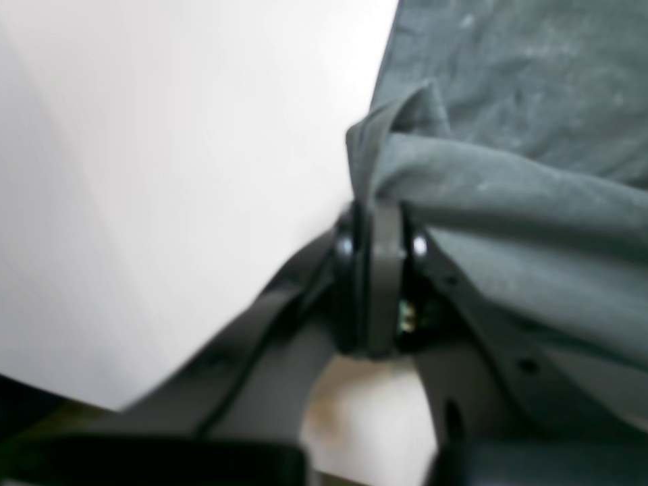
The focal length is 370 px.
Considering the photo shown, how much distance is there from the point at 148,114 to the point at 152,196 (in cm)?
4.3

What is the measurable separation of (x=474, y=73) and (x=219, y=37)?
131 millimetres

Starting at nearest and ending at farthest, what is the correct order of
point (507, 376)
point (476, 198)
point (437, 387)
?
point (507, 376) → point (437, 387) → point (476, 198)

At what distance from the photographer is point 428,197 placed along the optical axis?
15.1 cm

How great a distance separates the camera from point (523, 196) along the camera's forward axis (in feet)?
0.466

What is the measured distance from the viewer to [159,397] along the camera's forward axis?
58 millimetres

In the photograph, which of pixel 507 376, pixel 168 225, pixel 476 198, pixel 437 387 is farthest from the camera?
pixel 168 225

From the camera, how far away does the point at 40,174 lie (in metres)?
0.224

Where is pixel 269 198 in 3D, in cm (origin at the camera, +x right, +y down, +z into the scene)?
(-2.7, -2.3, 19.3)

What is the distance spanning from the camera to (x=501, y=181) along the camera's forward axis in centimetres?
14.5

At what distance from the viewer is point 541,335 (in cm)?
14.5

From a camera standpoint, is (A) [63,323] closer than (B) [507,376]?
No

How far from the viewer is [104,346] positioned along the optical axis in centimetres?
21.6

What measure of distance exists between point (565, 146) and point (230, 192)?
0.539ft

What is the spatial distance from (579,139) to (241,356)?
17.1 centimetres

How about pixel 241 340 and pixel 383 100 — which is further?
pixel 383 100

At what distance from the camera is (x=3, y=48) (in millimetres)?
229

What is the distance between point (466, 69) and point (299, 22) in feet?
0.286

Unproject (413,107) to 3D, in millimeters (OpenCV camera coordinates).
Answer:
(41, -62, 165)

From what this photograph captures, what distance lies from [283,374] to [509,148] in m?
0.144

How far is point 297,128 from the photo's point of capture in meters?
0.189

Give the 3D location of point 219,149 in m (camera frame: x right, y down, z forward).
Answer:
(-0.053, -0.048, 0.199)

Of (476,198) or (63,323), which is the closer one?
(476,198)
